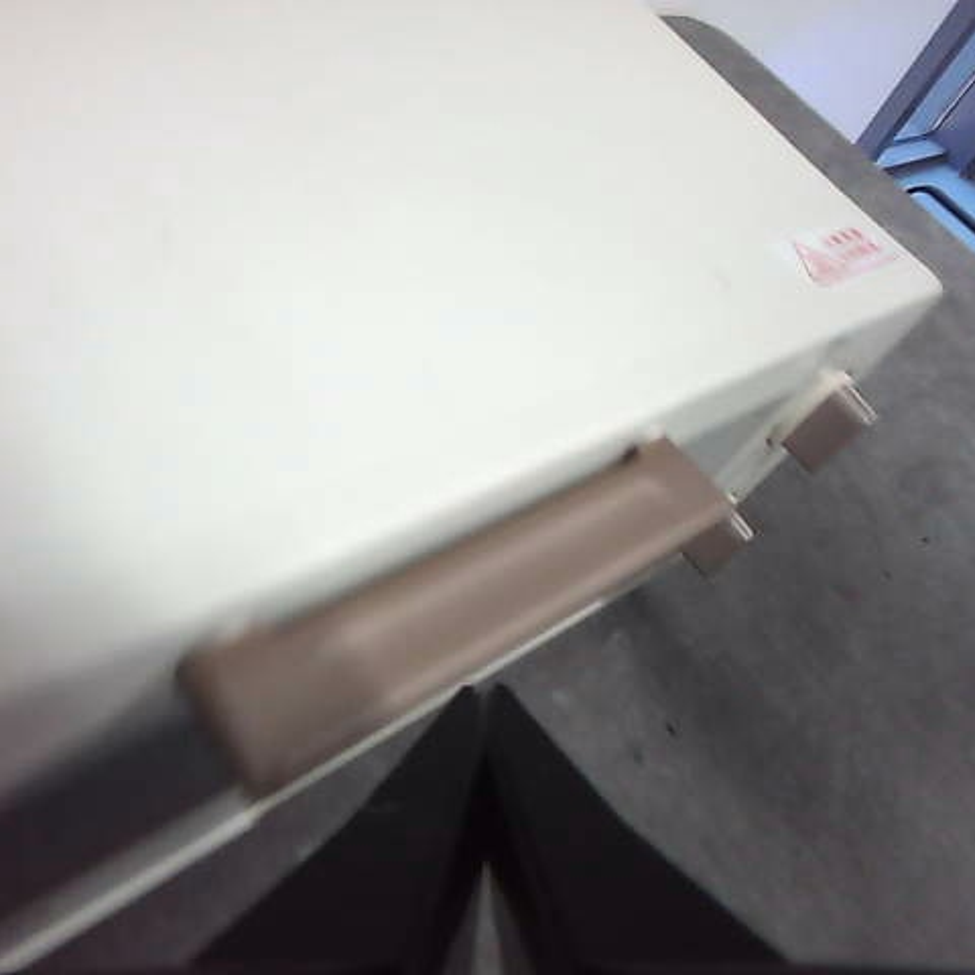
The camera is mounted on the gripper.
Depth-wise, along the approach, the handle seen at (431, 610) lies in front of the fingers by 0.054m.
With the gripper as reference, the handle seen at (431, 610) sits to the left.
